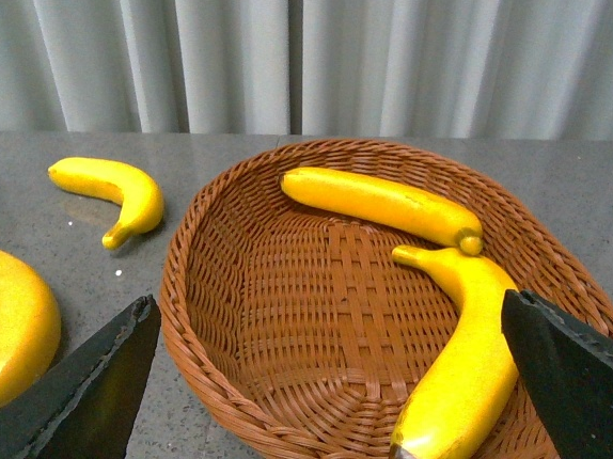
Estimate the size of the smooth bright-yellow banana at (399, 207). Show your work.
Actual size ≈ 17.8 cm
Edges: (286, 173), (482, 233)
Size in pixels = √((482 - 286)² + (233 - 173)²) = 205 px
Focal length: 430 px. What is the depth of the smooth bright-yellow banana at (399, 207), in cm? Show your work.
Distance from the camera = focal length × actual size / size in pixels = 430 × 17.8 / 205 = 37.3 cm
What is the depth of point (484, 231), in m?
0.342
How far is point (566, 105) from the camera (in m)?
0.612
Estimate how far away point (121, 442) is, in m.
0.082
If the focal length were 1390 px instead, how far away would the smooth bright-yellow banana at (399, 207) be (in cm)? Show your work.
Distance from the camera = focal length × actual size / size in pixels = 1390 × 17.8 / 205 = 120.7 cm
